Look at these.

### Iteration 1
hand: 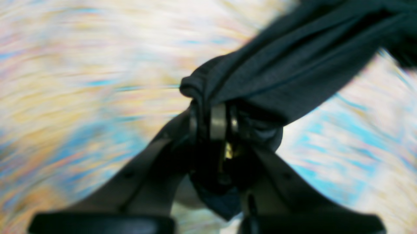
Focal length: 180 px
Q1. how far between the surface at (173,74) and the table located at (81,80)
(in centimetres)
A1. roughly 9.8 cm


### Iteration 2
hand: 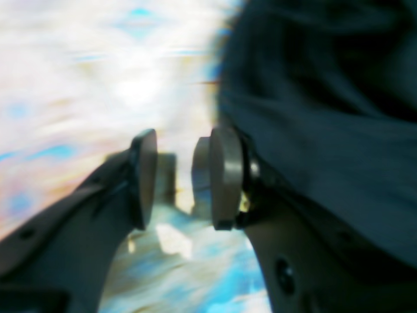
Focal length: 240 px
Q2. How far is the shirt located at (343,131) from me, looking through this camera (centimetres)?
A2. roughly 14.8 cm

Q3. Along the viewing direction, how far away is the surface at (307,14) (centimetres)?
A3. roughly 14.2 cm

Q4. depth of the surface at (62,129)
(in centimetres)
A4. roughly 11.6 cm

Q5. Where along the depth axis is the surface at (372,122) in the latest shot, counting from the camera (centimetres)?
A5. roughly 15.1 cm

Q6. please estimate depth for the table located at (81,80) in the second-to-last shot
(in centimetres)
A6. roughly 18.8 cm


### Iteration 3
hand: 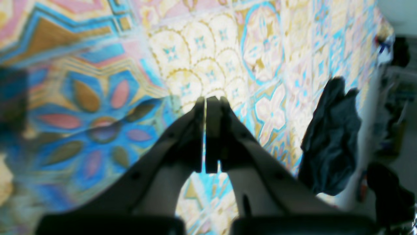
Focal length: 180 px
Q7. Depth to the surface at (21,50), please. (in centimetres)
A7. roughly 7.9 cm

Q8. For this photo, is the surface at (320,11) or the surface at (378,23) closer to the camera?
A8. the surface at (320,11)

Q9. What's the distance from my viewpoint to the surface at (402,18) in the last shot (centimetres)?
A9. roughly 67.8 cm

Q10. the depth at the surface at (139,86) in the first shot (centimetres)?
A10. roughly 18.8 cm

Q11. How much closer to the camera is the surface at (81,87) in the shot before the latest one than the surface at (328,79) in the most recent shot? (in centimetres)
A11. 24.8 cm

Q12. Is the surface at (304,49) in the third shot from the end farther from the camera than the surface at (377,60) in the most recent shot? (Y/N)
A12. N

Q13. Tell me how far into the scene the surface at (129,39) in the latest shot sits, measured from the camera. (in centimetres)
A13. roughly 10.8 cm

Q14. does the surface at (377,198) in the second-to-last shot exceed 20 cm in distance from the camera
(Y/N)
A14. N

